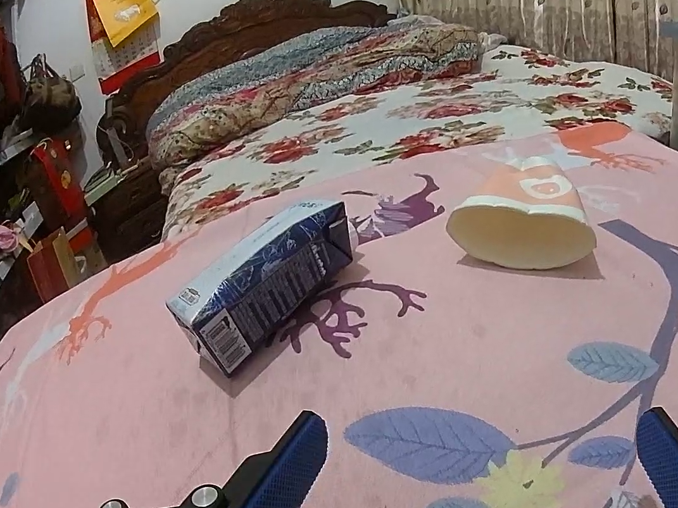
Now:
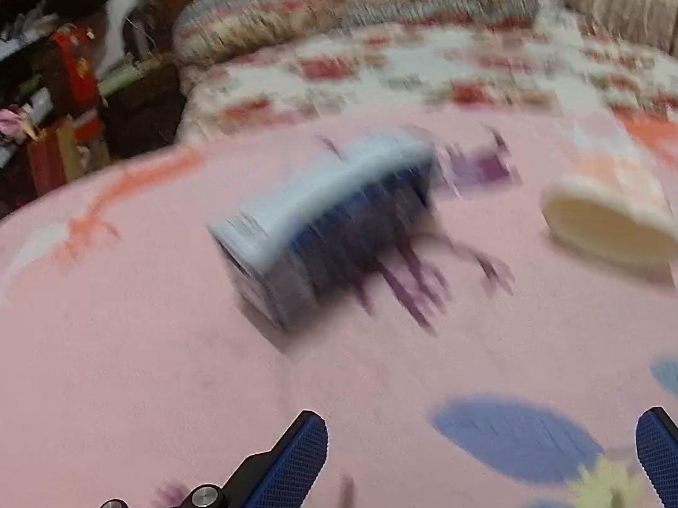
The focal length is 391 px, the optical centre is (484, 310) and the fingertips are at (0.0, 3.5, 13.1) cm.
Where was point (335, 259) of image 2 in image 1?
[266, 313]
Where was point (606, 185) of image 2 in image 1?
[504, 195]
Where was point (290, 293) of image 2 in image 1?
[233, 347]
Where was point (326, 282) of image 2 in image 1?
[263, 334]
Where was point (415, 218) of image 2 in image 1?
[341, 269]
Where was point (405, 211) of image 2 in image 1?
[323, 261]
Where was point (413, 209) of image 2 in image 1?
[332, 258]
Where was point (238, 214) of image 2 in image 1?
[185, 288]
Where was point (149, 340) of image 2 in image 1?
[134, 404]
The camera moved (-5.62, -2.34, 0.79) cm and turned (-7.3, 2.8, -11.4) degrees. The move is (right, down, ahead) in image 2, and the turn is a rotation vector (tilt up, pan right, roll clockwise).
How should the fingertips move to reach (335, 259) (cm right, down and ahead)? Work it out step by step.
In image 1: (266, 313)
Lens distortion: too large to triangulate
Depth ≈ 17.9 cm
Right of the camera ≈ -7.2 cm
Down from the camera ≈ -2.5 cm
From the fingertips = (right, down, depth) − fingertips = (-7.2, -2.5, 17.9) − (0.0, 3.5, 13.1) = (-7.2, -6.0, 4.8) cm
Would the fingertips close on that exact spot? no
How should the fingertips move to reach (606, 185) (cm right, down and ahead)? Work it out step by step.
In image 1: (504, 195)
Lens distortion: too large to triangulate
Depth ≈ 22.7 cm
Right of the camera ≈ 7.6 cm
Down from the camera ≈ -7.8 cm
From the fingertips = (right, down, depth) − fingertips = (7.6, -7.8, 22.7) − (0.0, 3.5, 13.1) = (7.6, -11.3, 9.6) cm
Would the fingertips close on that exact spot? no
